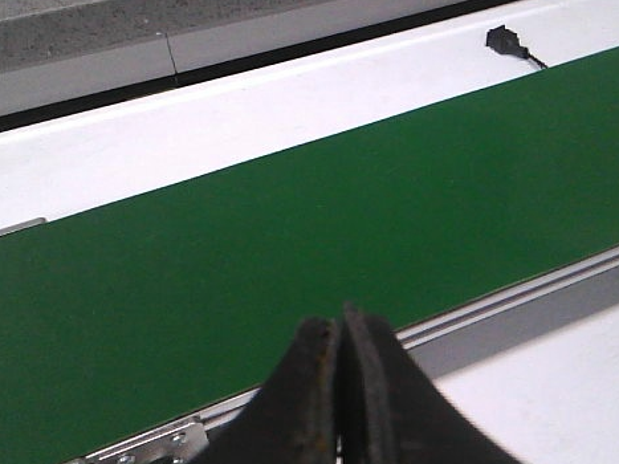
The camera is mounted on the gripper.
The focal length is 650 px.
[request] Can you see whether the point at (349, 208) or the point at (326, 119) is farther from the camera?
[reply] point at (326, 119)
[request] Distance, the point at (326, 119) to the point at (432, 1)? Measure in m. Just the number.
[reply] 0.175
[request] how far away is the point at (33, 102) from the camera in this shot
Measure in m. Just the number.
[reply] 0.548
[request] ok so the point at (514, 119) and the point at (130, 302), which one is further away from the camera in this shot
[reply] point at (514, 119)
[request] Could you estimate how far the point at (432, 1) is from the camera? Measure in m. Just the number.
[reply] 0.604
